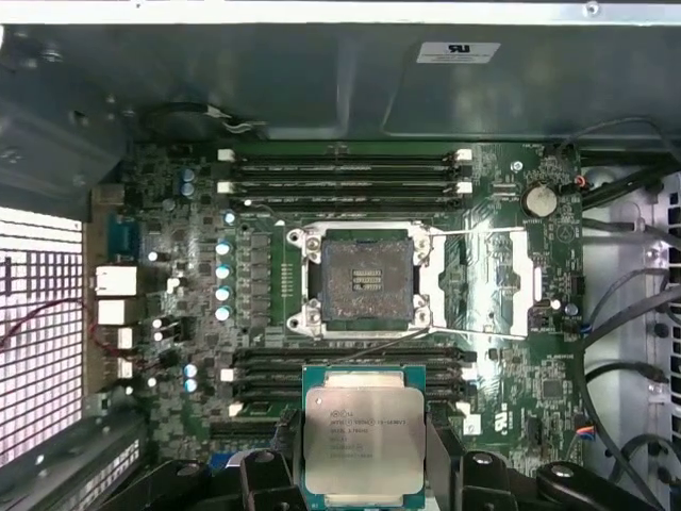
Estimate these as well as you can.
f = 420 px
What is the distance between the open socket near column 366, row 279 and the motherboard near column 500, row 351, measured point to point? 0.10 meters
Work out whether pixel column 228, row 417 or pixel column 52, row 64 is the more distant one. Pixel column 228, row 417
Depth to the motherboard near column 500, row 351, please. 0.27 meters
